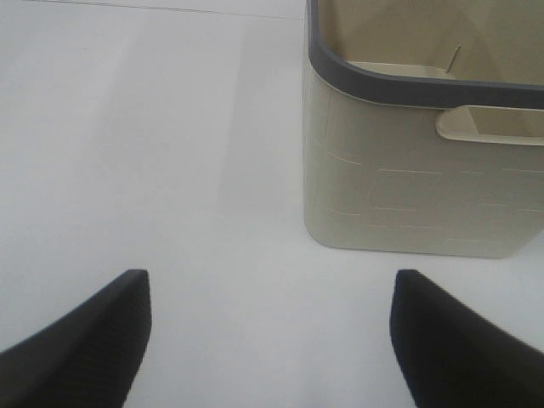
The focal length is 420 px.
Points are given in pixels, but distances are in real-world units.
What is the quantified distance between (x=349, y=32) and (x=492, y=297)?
361mm

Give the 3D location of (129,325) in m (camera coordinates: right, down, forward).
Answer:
(-0.034, 0.033, 0.102)

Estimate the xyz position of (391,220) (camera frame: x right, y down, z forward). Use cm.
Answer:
(10.1, 2.6, 36.1)

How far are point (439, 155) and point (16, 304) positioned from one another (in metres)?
0.358

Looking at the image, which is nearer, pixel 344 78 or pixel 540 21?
pixel 344 78

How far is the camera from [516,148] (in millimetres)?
279

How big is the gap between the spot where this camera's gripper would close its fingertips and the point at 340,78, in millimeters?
173

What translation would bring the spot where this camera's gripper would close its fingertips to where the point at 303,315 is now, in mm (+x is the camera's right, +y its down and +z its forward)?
(27, 78, 249)

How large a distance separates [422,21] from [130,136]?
1.287 ft

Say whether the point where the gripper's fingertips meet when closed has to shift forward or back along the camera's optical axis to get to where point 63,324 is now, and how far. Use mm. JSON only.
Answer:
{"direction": "back", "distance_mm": 34}

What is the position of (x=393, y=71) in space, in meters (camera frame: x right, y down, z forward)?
(0.167, -0.162, 0.590)

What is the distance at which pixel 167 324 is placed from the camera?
359mm

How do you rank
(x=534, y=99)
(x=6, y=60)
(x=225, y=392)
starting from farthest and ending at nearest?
(x=6, y=60) > (x=225, y=392) > (x=534, y=99)

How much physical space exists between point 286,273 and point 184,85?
298 millimetres

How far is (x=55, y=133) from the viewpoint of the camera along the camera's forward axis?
49.0cm

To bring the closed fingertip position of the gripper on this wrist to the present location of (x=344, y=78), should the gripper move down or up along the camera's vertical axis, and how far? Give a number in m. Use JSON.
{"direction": "up", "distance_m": 0.097}

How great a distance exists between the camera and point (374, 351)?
35.4 cm

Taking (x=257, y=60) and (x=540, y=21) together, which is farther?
(x=257, y=60)

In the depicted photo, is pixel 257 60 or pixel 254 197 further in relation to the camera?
pixel 257 60

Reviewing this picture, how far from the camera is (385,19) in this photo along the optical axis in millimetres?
548

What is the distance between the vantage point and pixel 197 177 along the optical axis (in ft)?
1.513

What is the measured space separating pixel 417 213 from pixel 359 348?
0.121 m

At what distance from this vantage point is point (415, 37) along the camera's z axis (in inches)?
22.35

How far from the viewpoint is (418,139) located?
0.911 feet

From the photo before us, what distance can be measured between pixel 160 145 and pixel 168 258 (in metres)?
0.149

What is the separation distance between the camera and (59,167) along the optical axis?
459mm

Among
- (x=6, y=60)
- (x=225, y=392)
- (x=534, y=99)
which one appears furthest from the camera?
(x=6, y=60)
